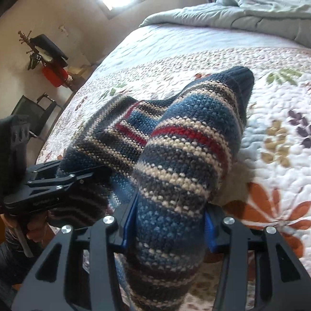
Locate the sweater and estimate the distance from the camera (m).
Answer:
(185, 153), 0.110 m

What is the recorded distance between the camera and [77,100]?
76.1 cm

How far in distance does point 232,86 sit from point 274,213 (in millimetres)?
186

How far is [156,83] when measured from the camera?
449 mm

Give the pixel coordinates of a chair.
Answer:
[34,112]

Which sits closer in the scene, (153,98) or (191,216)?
(191,216)

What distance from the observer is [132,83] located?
0.534 m

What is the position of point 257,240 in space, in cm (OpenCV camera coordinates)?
(5.6, 4.8, 5.7)

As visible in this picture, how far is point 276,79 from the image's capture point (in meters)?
0.234

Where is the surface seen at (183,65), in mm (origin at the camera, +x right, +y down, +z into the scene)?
(91, -321, 444)

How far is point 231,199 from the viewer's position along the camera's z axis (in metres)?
0.193

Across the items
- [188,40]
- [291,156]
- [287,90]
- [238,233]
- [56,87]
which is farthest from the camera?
[56,87]

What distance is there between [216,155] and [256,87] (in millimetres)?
287

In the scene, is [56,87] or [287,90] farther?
[56,87]

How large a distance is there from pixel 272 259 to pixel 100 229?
3.77 inches

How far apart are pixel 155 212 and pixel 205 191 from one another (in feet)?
0.131

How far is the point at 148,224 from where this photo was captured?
3.83 inches

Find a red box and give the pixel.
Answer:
(51,71)

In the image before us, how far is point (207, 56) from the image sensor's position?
41.3cm

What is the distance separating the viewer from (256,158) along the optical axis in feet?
0.654
